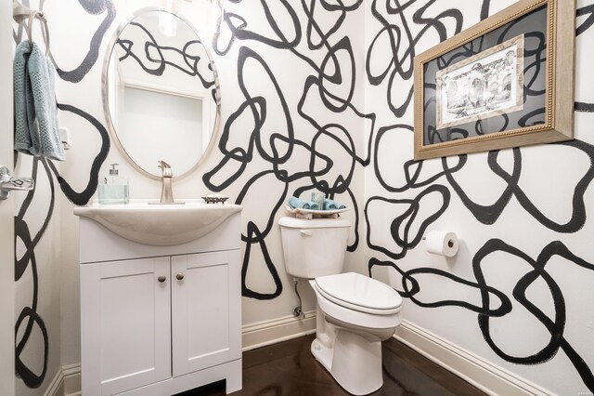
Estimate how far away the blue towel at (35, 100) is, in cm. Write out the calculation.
Opposite edges: (26, 39), (40, 156)
Real size ≈ 35.7 cm
Size in pixels = √((40 − 26)² + (156 − 39)²) = 118 px
Focal length ≈ 260 px
Depth = focal length × real size ÷ size in pixels = 260 × 35.7 ÷ 118 = 78.7 cm
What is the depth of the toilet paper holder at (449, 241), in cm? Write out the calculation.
Opposite edges: (423, 240), (453, 242)
Real size ≈ 15.2 cm
Size in pixels = √((453 − 423)² + (242 − 240)²) = 30 px
Depth = focal length × real size ÷ size in pixels = 260 × 15.2 ÷ 30 = 131.7 cm
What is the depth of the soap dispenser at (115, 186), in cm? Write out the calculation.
Opposite edges: (113, 163), (113, 204)
Real size ≈ 18.6 cm
Size in pixels = 204 − 163 = 41 px
Depth = focal length × real size ÷ size in pixels = 260 × 18.6 ÷ 41 = 118.0 cm
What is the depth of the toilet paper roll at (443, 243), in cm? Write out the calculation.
Opposite edges: (425, 243), (458, 243)
Real size ≈ 17.2 cm
Size in pixels = 458 − 425 = 33 px
Depth = focal length × real size ÷ size in pixels = 260 × 17.2 ÷ 33 = 135.5 cm
